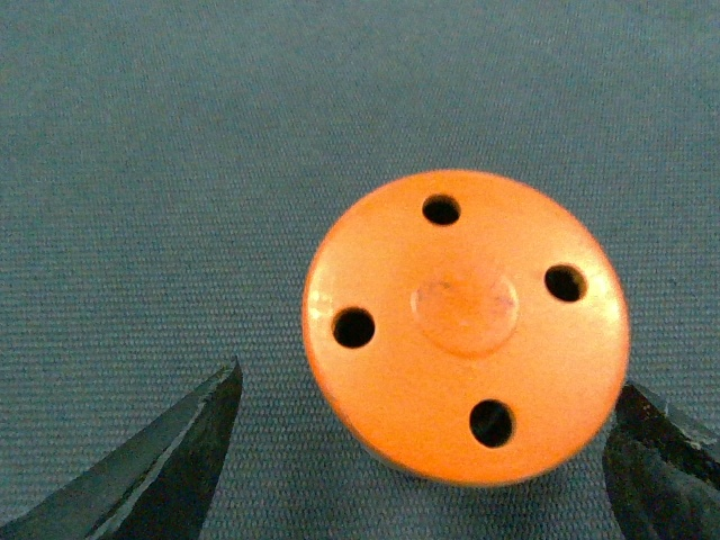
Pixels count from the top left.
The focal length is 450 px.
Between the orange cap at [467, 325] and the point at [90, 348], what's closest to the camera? orange cap at [467, 325]
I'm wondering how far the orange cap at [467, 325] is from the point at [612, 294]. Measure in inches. 1.0
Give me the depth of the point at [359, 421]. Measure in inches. 2.7
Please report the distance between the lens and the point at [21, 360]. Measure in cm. 14.1
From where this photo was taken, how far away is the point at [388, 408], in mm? 69
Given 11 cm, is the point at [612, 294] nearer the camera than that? Yes
